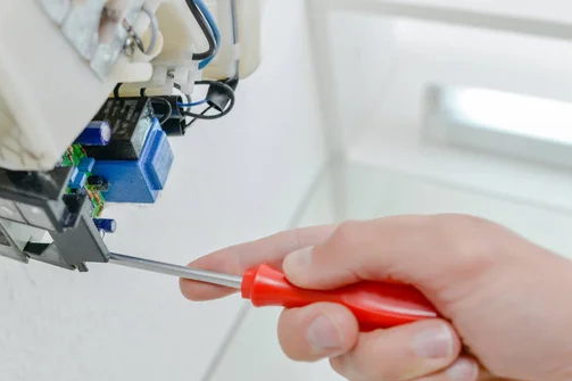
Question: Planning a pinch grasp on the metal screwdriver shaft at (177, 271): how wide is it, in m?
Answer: 0.005 m

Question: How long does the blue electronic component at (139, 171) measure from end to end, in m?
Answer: 0.041 m

